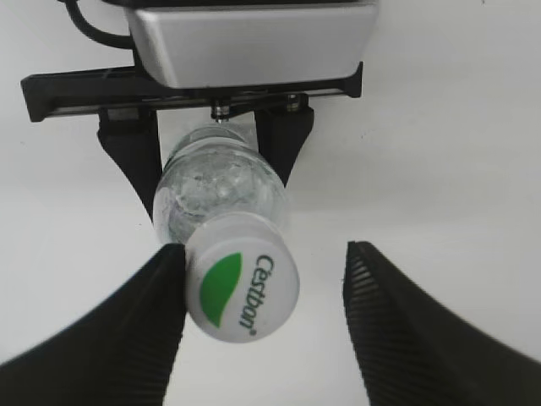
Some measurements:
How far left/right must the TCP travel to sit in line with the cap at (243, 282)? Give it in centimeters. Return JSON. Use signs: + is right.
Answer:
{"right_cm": -0.7}
